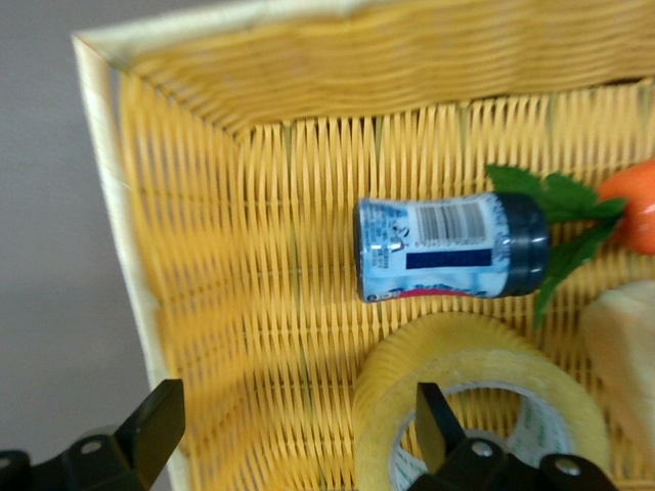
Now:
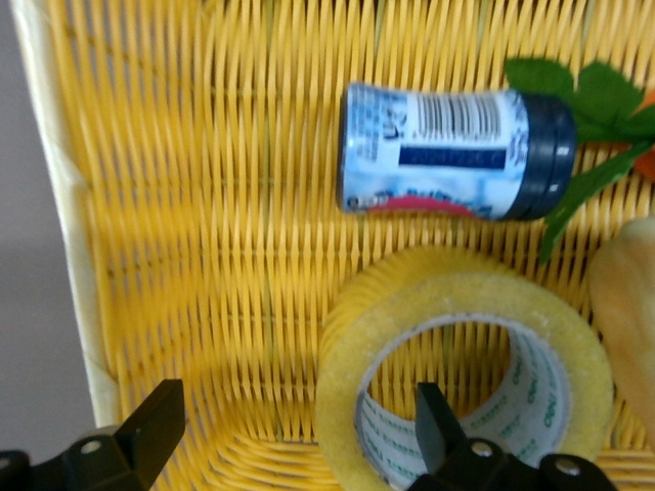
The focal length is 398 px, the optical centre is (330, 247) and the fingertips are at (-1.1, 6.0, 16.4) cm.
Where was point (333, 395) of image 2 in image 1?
[370, 457]
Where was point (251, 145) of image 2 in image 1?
[280, 244]
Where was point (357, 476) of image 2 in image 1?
out of view
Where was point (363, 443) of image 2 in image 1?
out of view
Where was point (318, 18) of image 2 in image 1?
[328, 138]
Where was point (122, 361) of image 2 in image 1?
[192, 440]
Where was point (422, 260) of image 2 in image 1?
[433, 331]
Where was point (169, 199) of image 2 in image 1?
[217, 297]
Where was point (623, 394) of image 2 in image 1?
[624, 432]
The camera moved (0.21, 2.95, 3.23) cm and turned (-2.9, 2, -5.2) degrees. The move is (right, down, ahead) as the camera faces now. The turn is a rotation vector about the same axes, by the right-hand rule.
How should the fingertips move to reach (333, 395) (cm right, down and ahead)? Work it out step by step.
Match in image 1: (370, 457)
Lens distortion: small
With the camera's turn undone = (370, 457) rotated by (2.9, -2, 5.2) degrees = (337, 434)
Parallax in y = 434 - 395 = 39 px
Pixels from centre = 434 - 247 = 187 px
Depth = (focal length * move down - pixels from centre * move ahead) / parallax = (398 * 2.95 - 187 * 3.23) / 39 = (1174.1 - 604.01) / 39 = 570.09 / 39 = 14.6 cm
Right of the camera = (x - centre x) * depth / focal length = (333 - 330) * 14.6 / 398 = 0.1 cm
Down from the camera = (y - centre y) * depth / focal length = (395 - 247) * 14.6 / 398 = 5.4 cm
From the fingertips = (right, down, depth) - fingertips = (0.1, 5.4, 14.6) - (-1.1, 6.0, 16.4) = (1.2, -0.6, -1.8) cm
Between the fingers? yes
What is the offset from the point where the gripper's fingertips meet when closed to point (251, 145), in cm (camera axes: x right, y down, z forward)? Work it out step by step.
Match in image 1: (280, 244)
Lens distortion: small
With the camera's turn undone = (280, 244) rotated by (2.9, -2, 5.2) degrees = (267, 219)
Parallax in y = 219 - 145 = 74 px
Pixels from centre = 219 - 247 = -28 px
Depth = (focal length * move down - pixels from centre * move ahead) / parallax = (398 * 2.95 - (-28) * 3.23) / 74 = (1174.1 - (-90.44)) / 74 = 1264.54 / 74 = 17.1 cm
Right of the camera = (x - centre x) * depth / focal length = (251 - 330) * 17.1 / 398 = -3.4 cm
Down from the camera = (y - centre y) * depth / focal length = (145 - 247) * 17.1 / 398 = -4.4 cm
From the fingertips = (right, down, depth) - fingertips = (-3.4, -4.4, 17.1) - (-1.1, 6.0, 16.4) = (-2.3, -10.4, 0.7) cm
Between the fingers? no
